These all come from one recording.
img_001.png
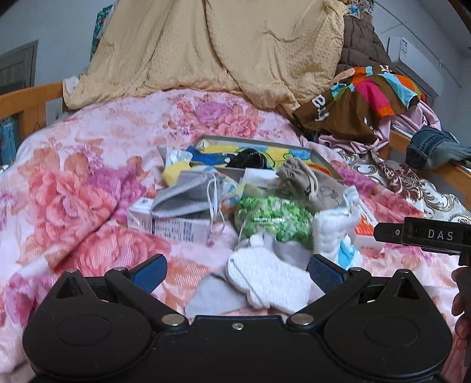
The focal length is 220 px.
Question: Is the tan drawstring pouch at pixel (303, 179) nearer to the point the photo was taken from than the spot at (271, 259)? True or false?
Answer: False.

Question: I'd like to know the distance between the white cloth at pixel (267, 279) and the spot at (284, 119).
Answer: Approximately 73.4 cm.

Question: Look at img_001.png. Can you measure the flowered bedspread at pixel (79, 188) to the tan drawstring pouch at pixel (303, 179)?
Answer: Approximately 34.3 cm.

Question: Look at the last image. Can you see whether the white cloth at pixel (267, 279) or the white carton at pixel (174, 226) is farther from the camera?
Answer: The white carton.

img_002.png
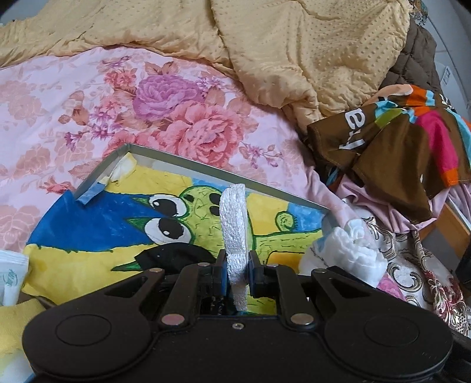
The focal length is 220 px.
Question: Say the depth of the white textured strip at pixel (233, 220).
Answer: Approximately 11.9 cm.

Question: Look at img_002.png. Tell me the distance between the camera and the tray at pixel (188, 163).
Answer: Approximately 31.9 cm.

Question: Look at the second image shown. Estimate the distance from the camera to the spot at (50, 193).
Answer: Approximately 18.2 cm.

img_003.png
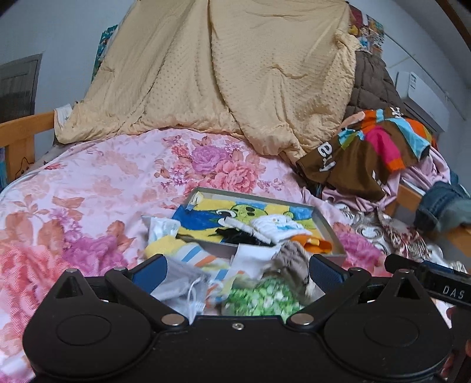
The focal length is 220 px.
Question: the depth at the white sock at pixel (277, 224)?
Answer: Approximately 49.4 cm.

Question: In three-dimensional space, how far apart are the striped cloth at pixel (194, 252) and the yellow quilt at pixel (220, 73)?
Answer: Approximately 82.0 cm.

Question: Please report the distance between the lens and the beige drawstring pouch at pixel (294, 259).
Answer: Approximately 31.0 cm.

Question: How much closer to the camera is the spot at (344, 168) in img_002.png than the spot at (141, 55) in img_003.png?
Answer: 38.4 cm.

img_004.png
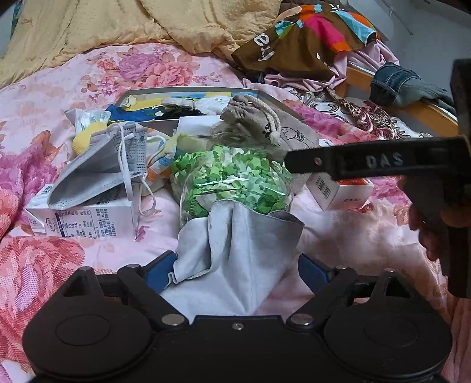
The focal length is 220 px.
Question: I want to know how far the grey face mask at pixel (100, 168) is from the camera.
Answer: Approximately 15.3 cm.

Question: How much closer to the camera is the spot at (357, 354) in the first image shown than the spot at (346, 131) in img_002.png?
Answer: 38.5 cm.

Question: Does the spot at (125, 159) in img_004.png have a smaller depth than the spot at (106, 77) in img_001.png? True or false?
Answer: True.

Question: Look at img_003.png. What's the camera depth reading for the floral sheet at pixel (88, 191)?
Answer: Approximately 35.1 cm.

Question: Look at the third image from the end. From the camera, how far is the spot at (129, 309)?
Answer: Approximately 6.0 cm.

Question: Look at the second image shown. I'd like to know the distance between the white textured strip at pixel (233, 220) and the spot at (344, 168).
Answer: Approximately 39.1 cm.

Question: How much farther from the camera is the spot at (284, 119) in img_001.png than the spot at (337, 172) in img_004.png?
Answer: 69.8 cm.

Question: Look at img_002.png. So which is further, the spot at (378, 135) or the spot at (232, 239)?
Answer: The spot at (378, 135).

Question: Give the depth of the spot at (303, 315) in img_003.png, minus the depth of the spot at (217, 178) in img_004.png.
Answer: -13.7 cm.

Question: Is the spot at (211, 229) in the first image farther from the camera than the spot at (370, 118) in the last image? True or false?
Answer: False.

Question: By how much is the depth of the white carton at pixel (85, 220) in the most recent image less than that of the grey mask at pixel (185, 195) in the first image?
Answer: 12.0 cm.

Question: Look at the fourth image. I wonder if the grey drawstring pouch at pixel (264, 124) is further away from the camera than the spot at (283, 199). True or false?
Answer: True.

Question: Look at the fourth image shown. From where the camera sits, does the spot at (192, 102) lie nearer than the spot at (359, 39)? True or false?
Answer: True.

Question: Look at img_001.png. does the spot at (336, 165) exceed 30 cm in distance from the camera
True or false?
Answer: True.

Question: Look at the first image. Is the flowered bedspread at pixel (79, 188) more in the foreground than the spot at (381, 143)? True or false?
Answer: True.

